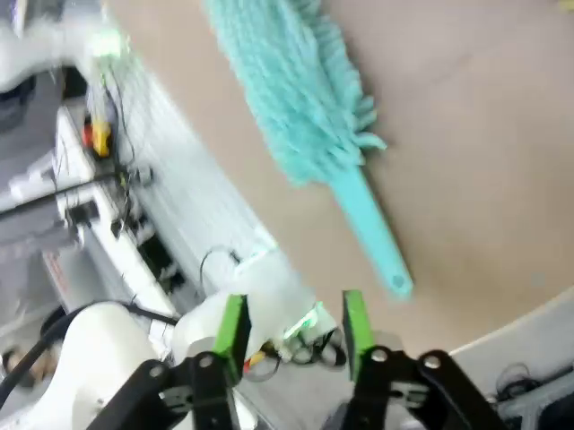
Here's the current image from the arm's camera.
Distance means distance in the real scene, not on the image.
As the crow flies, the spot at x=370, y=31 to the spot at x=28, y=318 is three hundred thirty-three centimetres.
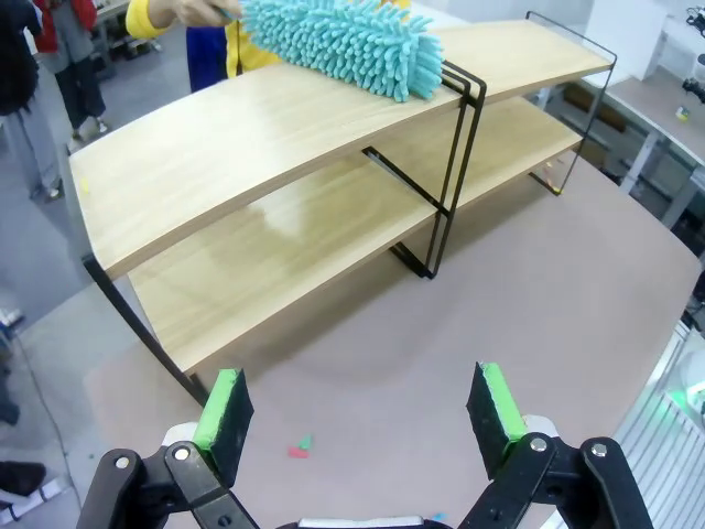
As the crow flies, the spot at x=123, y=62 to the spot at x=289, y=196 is three hundred eighty-six centimetres.
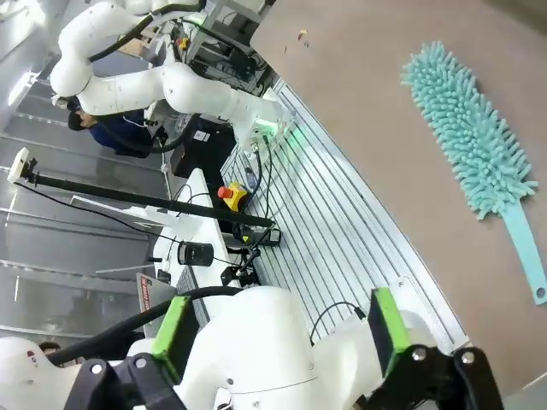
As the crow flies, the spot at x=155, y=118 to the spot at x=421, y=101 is two hundred forty-six centimetres.
